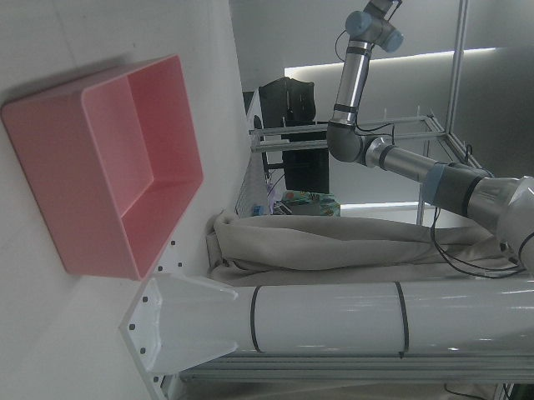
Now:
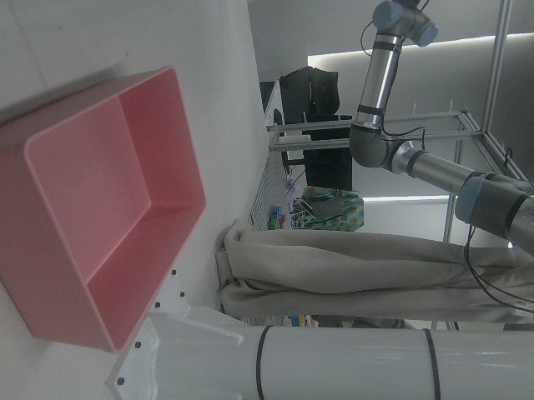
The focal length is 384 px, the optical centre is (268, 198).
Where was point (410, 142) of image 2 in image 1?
[381, 139]
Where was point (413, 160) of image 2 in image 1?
[384, 154]
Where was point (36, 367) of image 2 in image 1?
[67, 299]
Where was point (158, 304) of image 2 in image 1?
[160, 268]
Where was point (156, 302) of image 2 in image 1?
[160, 265]
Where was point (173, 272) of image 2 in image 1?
[173, 242]
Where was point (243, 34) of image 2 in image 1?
[227, 40]
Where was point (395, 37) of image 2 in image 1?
[365, 42]
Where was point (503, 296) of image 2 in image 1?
[465, 267]
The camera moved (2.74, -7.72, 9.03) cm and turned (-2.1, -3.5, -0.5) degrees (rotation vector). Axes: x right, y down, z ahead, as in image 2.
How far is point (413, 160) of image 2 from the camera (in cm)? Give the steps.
Same point in image 1: (384, 154)
Lens distortion: small
Without the rotation = (384, 154) rotated by (2.1, 3.5, 0.5) degrees = (411, 140)
Parallax in y = 140 - 160 = -20 px
Pixels from centre = 140 - 198 = -58 px
Depth = (focal length * move down - pixels from centre * move ahead) / parallax = (384 * (-7.72) - (-58) * 9.03) / (-20) = (-2964.48 - (-523.74)) / (-20) = -2440.74 / (-20) = 122.0 cm
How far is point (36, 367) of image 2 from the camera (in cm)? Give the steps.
Same point in image 1: (67, 299)
Lens distortion: small
Without the rotation = (67, 299) rotated by (2.1, 3.5, 0.5) degrees = (97, 280)
Parallax in y = 280 - 367 = -87 px
Pixels from centre = 280 - 198 = 82 px
Depth = (focal length * move down - pixels from centre * move ahead) / parallax = (384 * (-7.72) - 82 * 9.03) / (-87) = (-2964.48 - 740.46) / (-87) = -3704.94 / (-87) = 42.6 cm
